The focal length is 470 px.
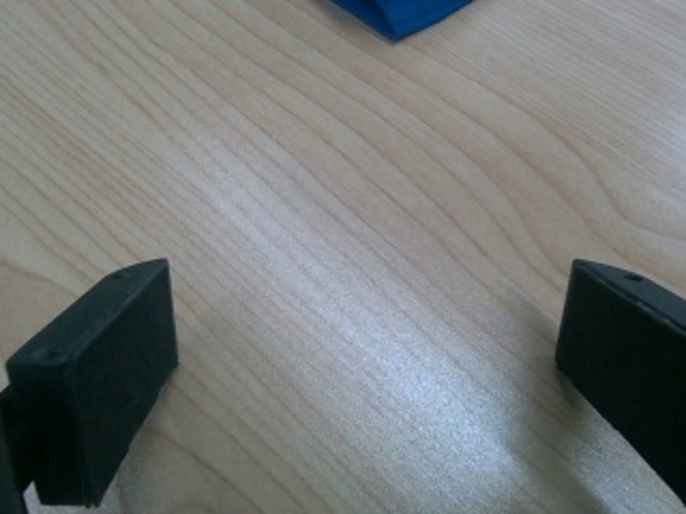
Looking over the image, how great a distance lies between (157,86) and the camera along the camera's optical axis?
0.14 meters

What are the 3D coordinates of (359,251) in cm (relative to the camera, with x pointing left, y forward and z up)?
(-0.4, 11.4, 0.1)

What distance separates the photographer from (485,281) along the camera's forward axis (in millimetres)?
110

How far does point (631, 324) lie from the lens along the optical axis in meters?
0.07

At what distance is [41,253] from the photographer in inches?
4.38

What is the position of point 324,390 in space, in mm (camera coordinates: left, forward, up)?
(4, 98, -28)

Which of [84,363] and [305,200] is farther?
[305,200]

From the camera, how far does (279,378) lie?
9.9 centimetres

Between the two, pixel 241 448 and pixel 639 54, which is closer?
pixel 241 448

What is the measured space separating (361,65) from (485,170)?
52 millimetres

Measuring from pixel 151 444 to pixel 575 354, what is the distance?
0.08 meters

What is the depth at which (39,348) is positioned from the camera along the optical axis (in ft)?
0.19

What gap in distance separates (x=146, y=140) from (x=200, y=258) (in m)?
0.04

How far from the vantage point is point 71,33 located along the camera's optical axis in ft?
0.48

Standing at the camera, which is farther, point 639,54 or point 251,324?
point 639,54

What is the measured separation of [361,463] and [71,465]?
0.05m

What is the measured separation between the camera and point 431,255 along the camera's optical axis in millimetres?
113
